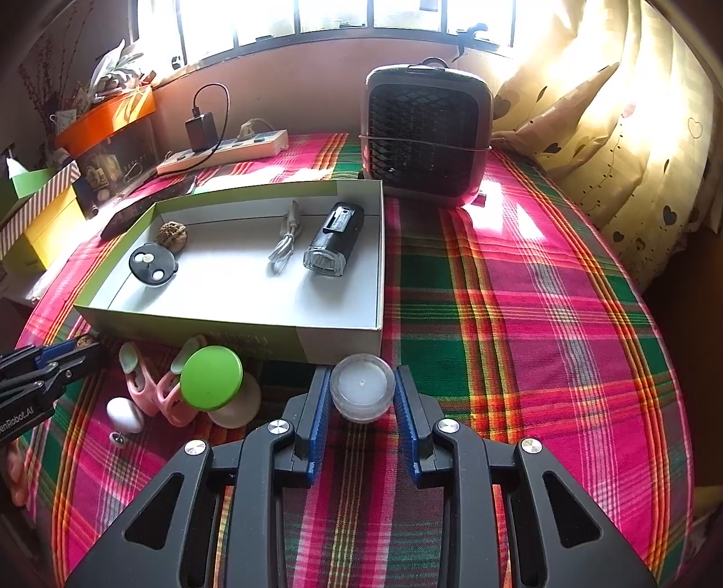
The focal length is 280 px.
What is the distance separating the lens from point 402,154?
0.214m

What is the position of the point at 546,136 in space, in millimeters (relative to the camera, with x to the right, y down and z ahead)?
(312, -278, 324)

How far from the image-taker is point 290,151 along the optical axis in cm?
37.9

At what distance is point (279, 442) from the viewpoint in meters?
0.071

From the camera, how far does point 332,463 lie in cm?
11.2

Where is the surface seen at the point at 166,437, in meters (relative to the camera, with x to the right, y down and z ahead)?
(-0.107, 0.074, 0.114)

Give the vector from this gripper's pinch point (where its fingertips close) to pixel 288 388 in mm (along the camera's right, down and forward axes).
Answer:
(-38, 7, 7)

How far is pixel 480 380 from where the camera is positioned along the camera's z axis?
136mm

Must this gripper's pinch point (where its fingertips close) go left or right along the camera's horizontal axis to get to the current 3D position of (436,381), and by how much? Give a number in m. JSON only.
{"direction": "right", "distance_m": 0.039}

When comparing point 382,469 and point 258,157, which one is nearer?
point 382,469

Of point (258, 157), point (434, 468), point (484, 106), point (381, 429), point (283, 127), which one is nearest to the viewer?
point (434, 468)

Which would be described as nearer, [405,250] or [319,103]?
[405,250]

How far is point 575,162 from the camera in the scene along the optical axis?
348mm

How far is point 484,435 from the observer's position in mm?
115

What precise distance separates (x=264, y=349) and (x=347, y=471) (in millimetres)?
72

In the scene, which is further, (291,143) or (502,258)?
(291,143)

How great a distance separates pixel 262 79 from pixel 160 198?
329mm

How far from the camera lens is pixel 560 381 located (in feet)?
0.423

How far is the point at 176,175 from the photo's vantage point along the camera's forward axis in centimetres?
37.9

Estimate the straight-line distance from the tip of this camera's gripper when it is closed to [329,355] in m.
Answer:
0.020

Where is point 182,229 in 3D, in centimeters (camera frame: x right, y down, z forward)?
(-15.7, -6.5, 20.5)

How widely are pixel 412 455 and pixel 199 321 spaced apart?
111 mm

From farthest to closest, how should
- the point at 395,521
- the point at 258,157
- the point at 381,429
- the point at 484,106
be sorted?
the point at 258,157 → the point at 484,106 → the point at 381,429 → the point at 395,521

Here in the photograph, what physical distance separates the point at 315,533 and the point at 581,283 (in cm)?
25.6

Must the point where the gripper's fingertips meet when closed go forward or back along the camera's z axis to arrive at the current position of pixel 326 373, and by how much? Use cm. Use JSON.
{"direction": "back", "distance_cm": 1.8}

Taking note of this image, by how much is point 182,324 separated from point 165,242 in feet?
0.409

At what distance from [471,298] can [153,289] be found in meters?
0.245
